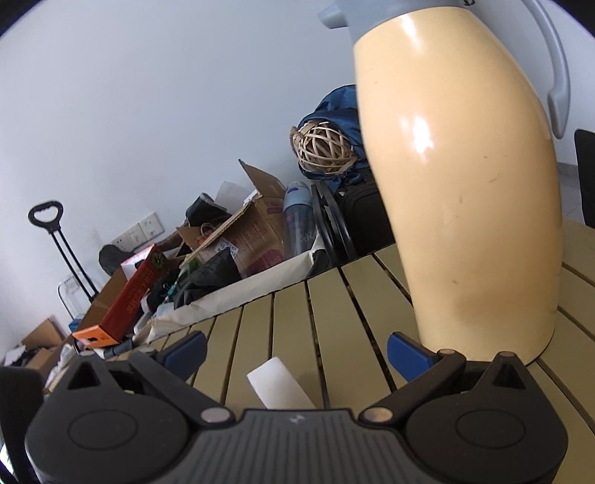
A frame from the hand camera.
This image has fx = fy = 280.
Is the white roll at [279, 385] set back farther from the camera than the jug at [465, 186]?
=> yes
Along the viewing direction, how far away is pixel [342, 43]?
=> Depth: 75.4 cm.
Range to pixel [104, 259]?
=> Its depth is about 92.6 cm.
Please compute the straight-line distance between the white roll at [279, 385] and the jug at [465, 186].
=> Close to 18.0 cm.
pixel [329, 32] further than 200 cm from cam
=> no
